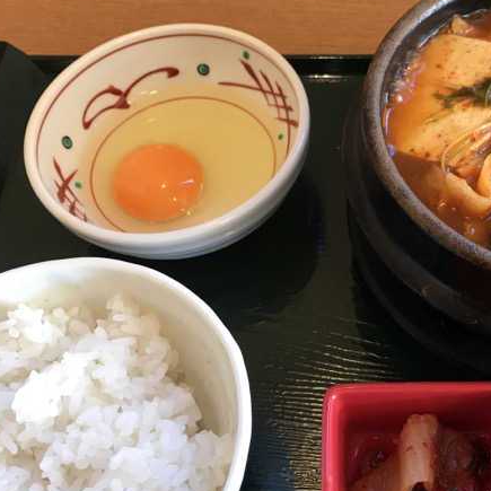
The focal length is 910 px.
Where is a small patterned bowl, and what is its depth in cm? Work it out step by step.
Location: (148, 76)
Edges: (26, 166), (301, 87)
Size in pixels = √((301 - 26)² + (166 - 87)²) = 286 px
Physical size ≈ 12.1 cm
Distance from the camera = focal length · physical size / size in pixels = 910 · 12.1 / 286 = 38.5 cm
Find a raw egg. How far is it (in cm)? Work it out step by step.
Location: (184, 158)
Edges: (91, 190), (281, 126)
Size in pixels = √((281 - 91)² + (190 - 126)²) = 200 px
Physical size ≈ 8.6 cm
Distance from the camera = focal length · physical size / size in pixels = 910 · 8.6 / 200 = 39.1 cm
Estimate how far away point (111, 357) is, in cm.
30.9
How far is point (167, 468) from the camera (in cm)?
29.2
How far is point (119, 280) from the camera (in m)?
0.32
